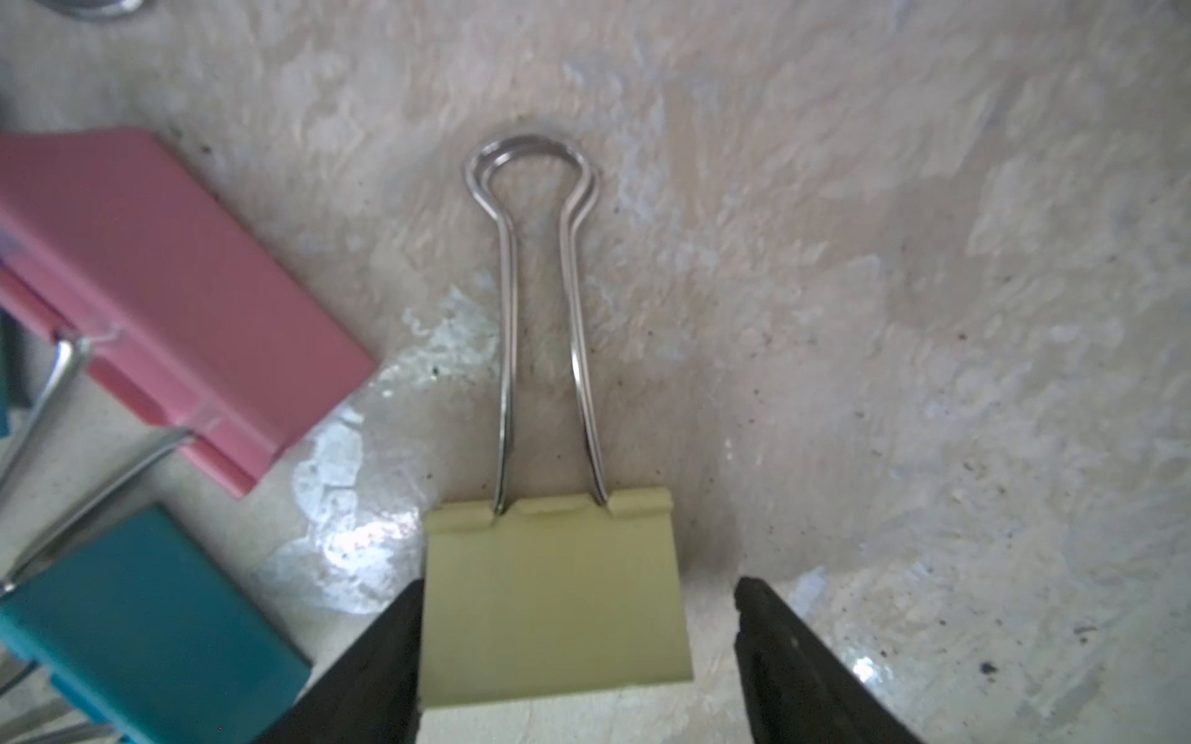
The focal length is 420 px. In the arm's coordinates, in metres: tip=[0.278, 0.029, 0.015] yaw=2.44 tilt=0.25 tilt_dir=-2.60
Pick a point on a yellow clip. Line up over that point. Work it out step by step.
Yellow clip: pixel (553, 619)
Spot straight below the gripper: (591, 607)
Gap right in the image ≈ -0.009 m
Gap up in the image ≈ 0.009 m, after correcting for the viewing angle (in raw pixels, the point is below the landing spot)
Image right, in the arm's axes = (cos(yaw), sin(yaw)) = (cos(2.44), sin(2.44)) = (-0.764, 0.645)
Image up, in the arm's axes = (-sin(yaw), cos(yaw)) = (-0.645, -0.764)
Move = gap right · image right + gap up · image up = -0.009 · (-0.764, 0.645) + 0.009 · (-0.645, -0.764) = (0.001, -0.013) m
Target = tip + move = (0.278, 0.029) + (0.001, -0.013) = (0.279, 0.016) m
Length of the move = √(0.001² + (-0.013)²) = 0.013 m
Lined up before the move (within 0.02 m)? 0.013 < 0.02, so yes
